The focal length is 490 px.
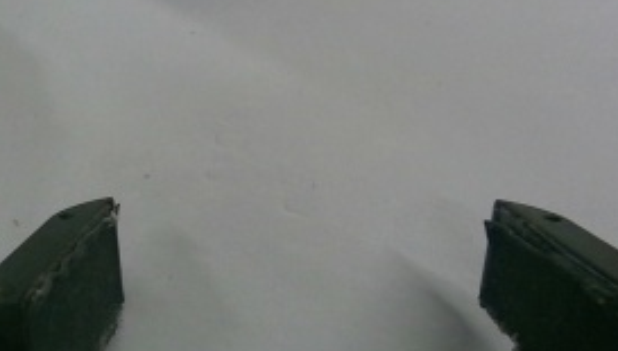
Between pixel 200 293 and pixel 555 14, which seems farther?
pixel 555 14

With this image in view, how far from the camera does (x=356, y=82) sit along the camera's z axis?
14.7 cm

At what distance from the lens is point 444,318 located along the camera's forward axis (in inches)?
4.40

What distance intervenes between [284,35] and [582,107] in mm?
93

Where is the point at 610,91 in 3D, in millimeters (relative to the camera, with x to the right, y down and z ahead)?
(94, -26, 165)

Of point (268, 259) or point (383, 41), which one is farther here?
point (383, 41)

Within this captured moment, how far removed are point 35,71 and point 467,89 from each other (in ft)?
0.406

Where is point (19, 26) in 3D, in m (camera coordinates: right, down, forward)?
(-0.083, -0.043, 0.135)

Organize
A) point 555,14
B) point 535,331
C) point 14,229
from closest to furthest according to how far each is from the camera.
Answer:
point 535,331, point 14,229, point 555,14

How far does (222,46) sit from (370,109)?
0.047 meters

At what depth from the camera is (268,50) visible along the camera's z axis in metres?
0.147

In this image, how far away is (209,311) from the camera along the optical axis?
0.102 m

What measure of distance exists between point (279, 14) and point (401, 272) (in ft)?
0.294

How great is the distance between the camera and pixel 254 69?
0.143 metres

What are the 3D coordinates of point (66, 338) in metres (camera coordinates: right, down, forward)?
(-0.034, 0.023, 0.065)

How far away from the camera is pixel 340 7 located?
164 millimetres

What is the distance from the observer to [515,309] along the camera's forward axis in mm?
85

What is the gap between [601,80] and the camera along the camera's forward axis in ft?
0.550

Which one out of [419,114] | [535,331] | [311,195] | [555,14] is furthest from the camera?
[555,14]

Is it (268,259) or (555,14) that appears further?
(555,14)

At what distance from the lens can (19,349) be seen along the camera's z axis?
5.6 cm

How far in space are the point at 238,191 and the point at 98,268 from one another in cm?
4.8

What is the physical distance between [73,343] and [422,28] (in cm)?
14.1
